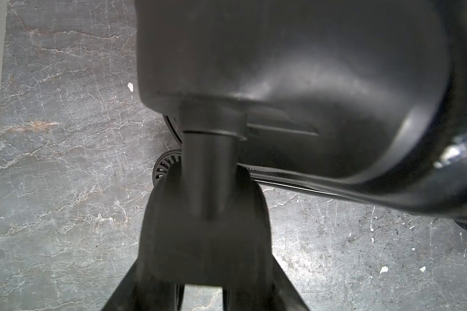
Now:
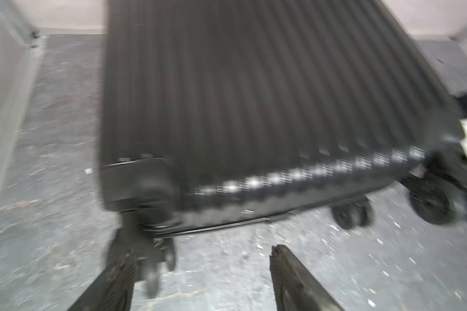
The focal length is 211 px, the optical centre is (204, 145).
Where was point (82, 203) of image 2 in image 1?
[126, 137]
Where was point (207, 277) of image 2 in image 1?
[297, 256]
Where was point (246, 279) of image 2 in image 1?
[346, 265]
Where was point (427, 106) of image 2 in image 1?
moved
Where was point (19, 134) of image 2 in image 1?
[11, 5]
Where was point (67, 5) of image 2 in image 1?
out of view
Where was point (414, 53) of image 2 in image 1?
out of view
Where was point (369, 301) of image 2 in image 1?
out of view
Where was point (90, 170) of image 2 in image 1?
[134, 86]
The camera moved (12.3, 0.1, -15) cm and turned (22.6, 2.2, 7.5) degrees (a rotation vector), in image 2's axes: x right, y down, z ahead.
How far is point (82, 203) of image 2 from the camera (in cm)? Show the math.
Same point in image 1: (126, 137)
Lens distortion: small
With the camera's turn undone = (126, 137) rotated by (-22.6, -2.2, -7.5) degrees = (116, 236)
Parallax in x = 116 - 82 = 34 px
Pixels from centre = 116 - 204 = -88 px
Depth = (focal length * move right - pixels from centre * move ahead) / parallax = (211 * 12.3 - (-88) * (-15)) / 34 = (2595.3 - 1320) / 34 = 1275.3 / 34 = 37.5 cm
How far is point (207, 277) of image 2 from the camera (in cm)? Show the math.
Same point in image 1: (297, 256)
Lens distortion: small, but non-square pixels can throw off triangulation
Depth: about 35.0 cm
